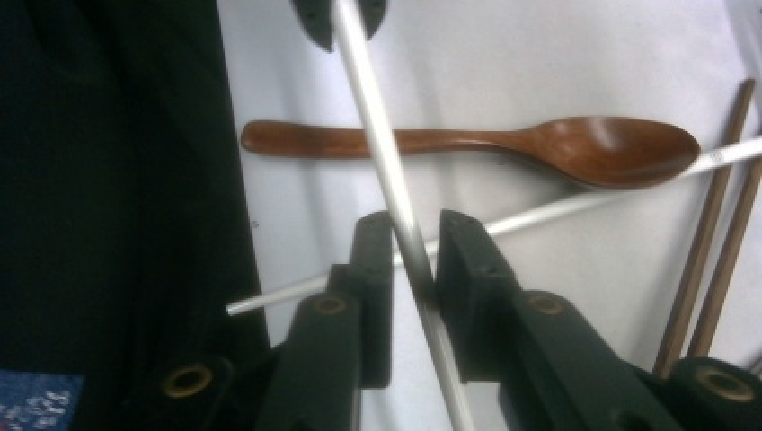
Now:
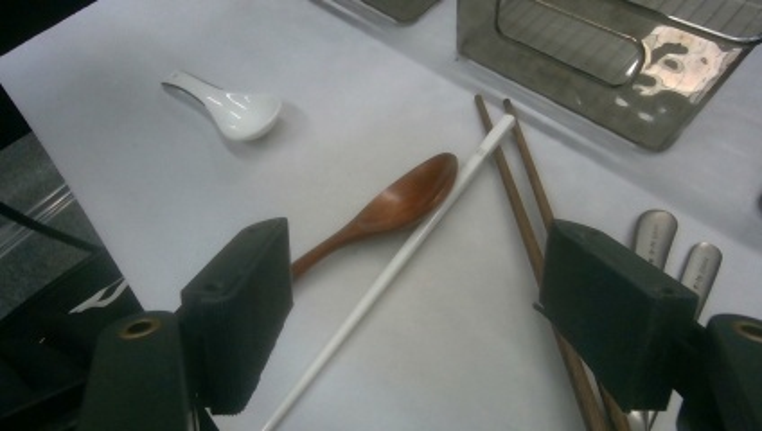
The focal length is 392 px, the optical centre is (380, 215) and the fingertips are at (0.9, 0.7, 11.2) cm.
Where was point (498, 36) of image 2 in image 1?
out of view
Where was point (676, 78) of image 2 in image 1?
out of view
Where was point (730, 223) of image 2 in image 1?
out of view
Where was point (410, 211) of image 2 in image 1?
[601, 167]
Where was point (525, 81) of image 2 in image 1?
out of view
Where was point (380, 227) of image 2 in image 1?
[552, 158]
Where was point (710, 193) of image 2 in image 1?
out of view
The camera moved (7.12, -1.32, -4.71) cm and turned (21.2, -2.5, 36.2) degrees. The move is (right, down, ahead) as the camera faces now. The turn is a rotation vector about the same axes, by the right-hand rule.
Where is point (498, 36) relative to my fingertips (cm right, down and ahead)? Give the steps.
Same point in image 1: out of view, so can't triangulate
Depth by eye: about 24.0 cm
Right of the camera = (x - centre x) * depth / focal length = (498 - 380) * 24.0 / 392 = 7.2 cm
Down from the camera = (y - centre y) * depth / focal length = (36 - 215) * 24.0 / 392 = -11.0 cm
From the fingertips = (right, down, depth) - fingertips = (7.2, -11.0, 24.0) - (0.9, 0.7, 11.2) = (6.3, -11.7, 12.8) cm
Between the fingers? no
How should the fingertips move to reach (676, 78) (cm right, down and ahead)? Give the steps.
Same point in image 1: out of view, so can't triangulate
Depth by eye: about 18.0 cm
Right of the camera: about 13.8 cm
Down from the camera: about -6.4 cm
From the fingertips = (right, down, depth) - fingertips = (13.8, -6.4, 18.0) - (0.9, 0.7, 11.2) = (12.9, -7.1, 6.8) cm
Between the fingers? no
